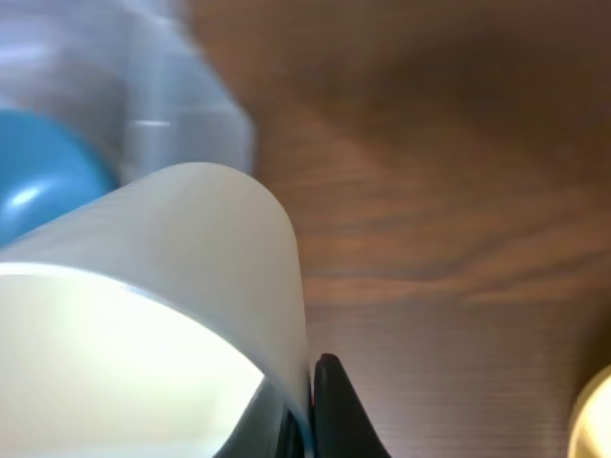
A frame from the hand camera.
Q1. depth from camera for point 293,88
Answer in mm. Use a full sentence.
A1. The camera sees point 293,88 at a depth of 317mm.

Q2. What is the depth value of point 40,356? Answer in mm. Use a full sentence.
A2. Point 40,356 lies at roughly 106mm from the camera.

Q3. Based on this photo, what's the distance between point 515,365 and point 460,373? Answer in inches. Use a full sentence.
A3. distance from point 515,365 to point 460,373 is roughly 1.2in

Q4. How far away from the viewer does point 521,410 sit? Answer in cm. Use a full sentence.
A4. The camera sees point 521,410 at a depth of 25.8cm.

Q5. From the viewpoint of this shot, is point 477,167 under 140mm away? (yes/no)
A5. no

